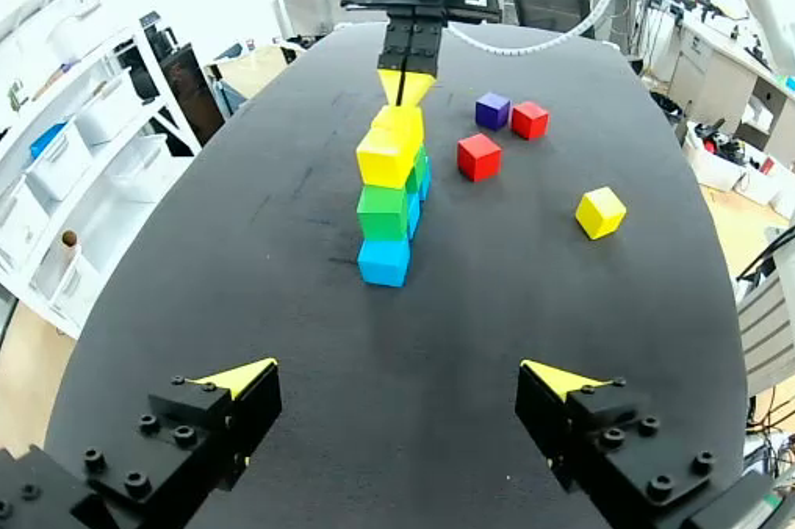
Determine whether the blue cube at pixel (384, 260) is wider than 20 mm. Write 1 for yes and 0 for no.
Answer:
1
